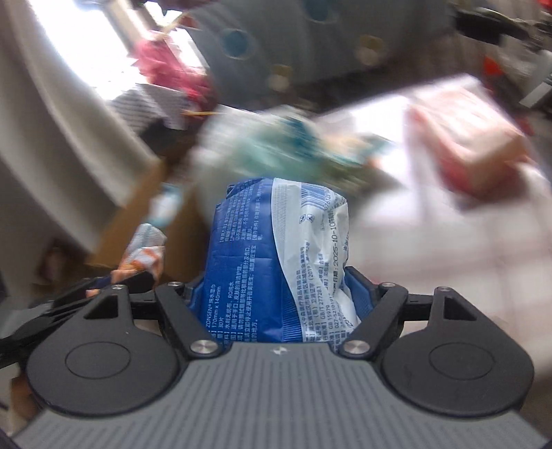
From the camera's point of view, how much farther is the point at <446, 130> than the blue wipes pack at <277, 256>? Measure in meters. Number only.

0.168

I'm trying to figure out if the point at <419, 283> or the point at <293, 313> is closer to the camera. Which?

point at <293, 313>

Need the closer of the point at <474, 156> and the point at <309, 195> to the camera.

point at <309, 195>

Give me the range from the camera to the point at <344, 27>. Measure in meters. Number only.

1.076

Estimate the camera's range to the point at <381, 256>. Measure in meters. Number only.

0.280

